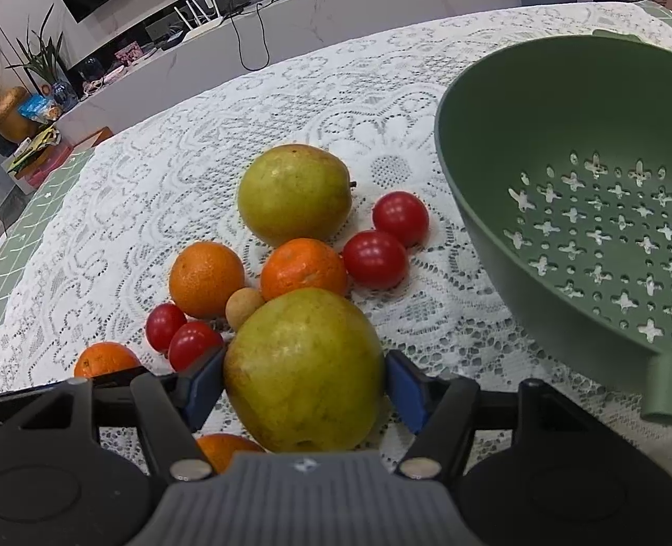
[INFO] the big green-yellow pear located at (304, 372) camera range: 0.12 meters
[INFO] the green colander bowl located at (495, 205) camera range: 0.19 meters
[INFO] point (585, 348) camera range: 0.09 meters
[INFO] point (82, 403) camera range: 0.07 meters
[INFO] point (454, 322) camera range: 0.18 meters
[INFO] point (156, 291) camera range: 0.27 meters
